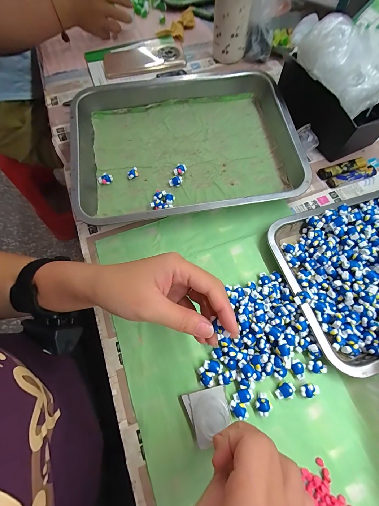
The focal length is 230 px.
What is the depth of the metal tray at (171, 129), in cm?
37.8
